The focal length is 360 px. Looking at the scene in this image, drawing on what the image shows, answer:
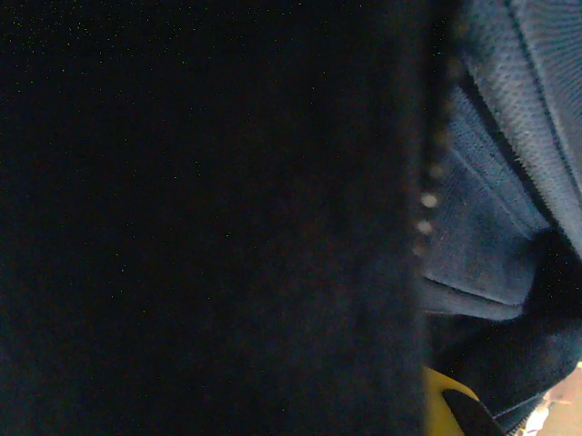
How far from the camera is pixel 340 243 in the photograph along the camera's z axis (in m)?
0.069

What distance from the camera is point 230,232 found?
0.064 m

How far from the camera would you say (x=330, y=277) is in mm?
67

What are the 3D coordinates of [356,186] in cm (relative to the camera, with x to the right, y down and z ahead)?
(1.3, -0.6, 7.0)

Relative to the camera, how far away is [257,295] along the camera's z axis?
0.209 feet

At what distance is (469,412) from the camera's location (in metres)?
0.058

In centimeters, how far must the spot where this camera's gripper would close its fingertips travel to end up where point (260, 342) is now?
3.2

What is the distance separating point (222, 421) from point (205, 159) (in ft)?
0.141

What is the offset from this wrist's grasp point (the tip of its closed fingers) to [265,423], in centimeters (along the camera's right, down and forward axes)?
(-0.5, -0.3, -3.8)

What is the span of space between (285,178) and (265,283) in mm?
20

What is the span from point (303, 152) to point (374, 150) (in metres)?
0.014

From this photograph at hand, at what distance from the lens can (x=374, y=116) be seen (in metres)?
0.071

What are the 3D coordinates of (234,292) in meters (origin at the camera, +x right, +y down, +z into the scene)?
(-0.010, 0.013, 0.063)

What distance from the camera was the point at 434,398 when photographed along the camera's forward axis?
0.062 m

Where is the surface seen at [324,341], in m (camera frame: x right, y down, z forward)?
(0.006, 0.022, 0.066)

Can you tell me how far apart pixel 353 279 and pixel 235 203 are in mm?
26

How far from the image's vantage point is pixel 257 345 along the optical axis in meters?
0.064

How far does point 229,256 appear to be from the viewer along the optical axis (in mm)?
63

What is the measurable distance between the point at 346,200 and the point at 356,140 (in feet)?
0.039

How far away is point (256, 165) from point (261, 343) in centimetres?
3.2
